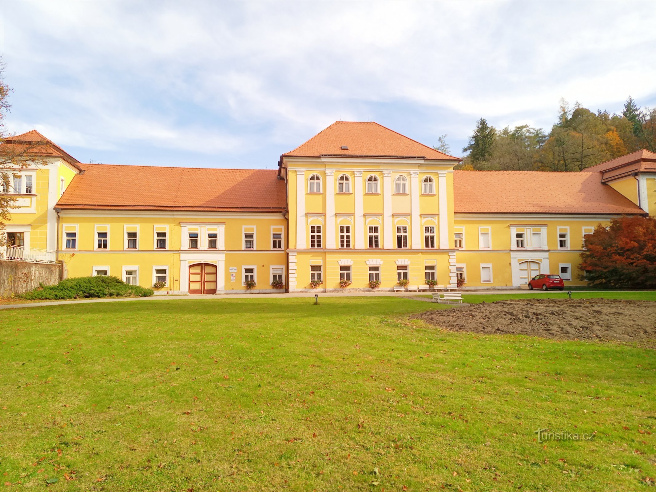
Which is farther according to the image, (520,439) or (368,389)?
(368,389)

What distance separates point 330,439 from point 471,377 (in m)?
3.65

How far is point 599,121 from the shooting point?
60.7 metres

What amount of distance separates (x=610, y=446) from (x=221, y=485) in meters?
4.48

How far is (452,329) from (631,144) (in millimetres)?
60797

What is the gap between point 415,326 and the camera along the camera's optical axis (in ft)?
44.3

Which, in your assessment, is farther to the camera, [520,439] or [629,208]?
[629,208]

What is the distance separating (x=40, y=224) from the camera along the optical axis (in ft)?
109

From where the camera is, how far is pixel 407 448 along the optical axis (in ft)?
16.7

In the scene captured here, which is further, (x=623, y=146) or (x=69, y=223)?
(x=623, y=146)

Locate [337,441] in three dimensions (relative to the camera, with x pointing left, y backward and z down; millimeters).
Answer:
(-115, -5316, 2430)

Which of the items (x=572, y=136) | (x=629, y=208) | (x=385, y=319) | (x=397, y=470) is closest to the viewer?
(x=397, y=470)

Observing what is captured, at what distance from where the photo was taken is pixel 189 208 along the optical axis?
116 ft

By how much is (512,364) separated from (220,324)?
9.02 m

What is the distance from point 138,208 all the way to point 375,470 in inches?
1341

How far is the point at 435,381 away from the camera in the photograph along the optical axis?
764cm

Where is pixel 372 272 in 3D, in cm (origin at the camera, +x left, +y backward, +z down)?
(-359, -3459, 218)

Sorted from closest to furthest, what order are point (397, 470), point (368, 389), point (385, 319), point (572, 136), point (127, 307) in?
1. point (397, 470)
2. point (368, 389)
3. point (385, 319)
4. point (127, 307)
5. point (572, 136)

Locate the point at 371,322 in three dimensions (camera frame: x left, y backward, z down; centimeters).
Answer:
(-149, -1446, 259)

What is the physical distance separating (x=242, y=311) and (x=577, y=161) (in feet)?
181

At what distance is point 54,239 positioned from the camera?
1302 inches

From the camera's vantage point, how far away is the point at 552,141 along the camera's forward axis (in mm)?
58625

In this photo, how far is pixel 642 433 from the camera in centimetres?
542
